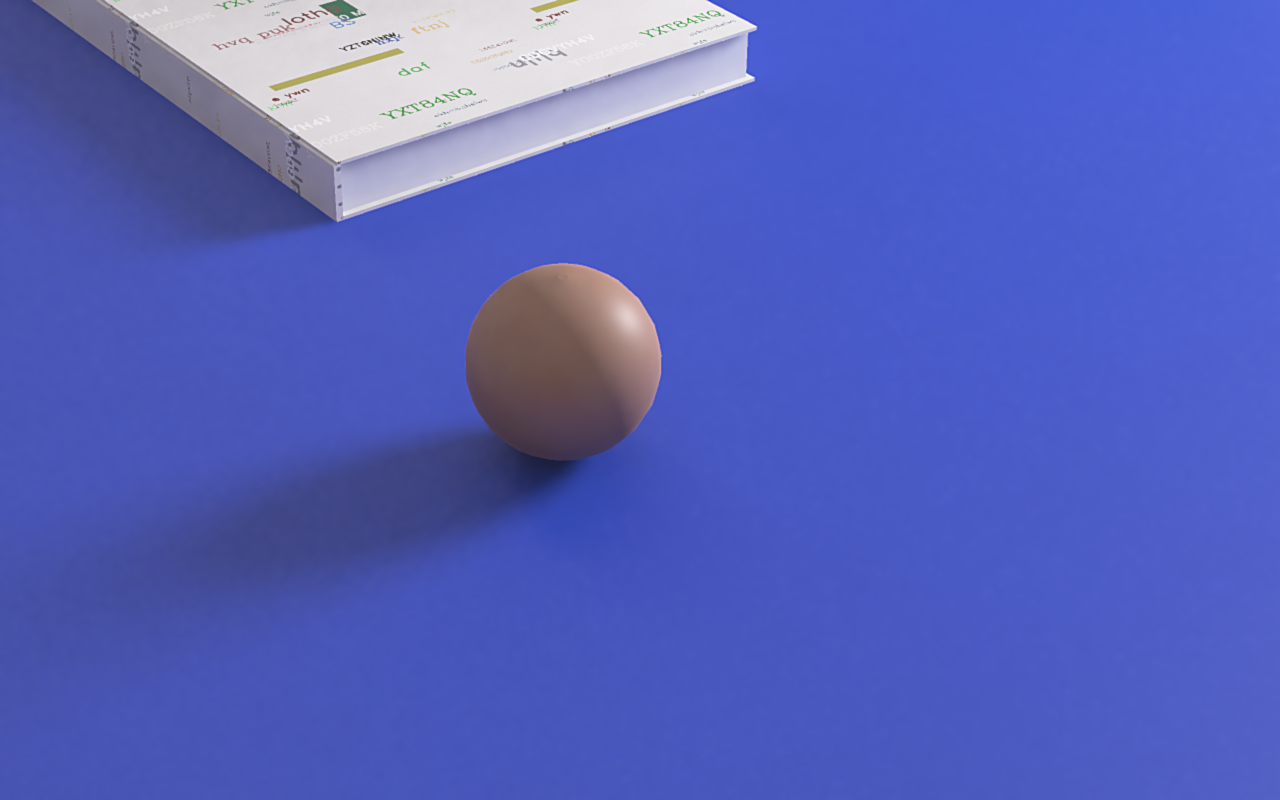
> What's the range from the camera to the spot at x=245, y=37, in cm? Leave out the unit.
68.0
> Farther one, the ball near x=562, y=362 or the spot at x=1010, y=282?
spot at x=1010, y=282
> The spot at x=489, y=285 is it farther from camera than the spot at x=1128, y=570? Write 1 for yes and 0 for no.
1
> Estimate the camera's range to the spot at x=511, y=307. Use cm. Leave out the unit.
51.7
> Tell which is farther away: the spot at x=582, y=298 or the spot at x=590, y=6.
spot at x=590, y=6
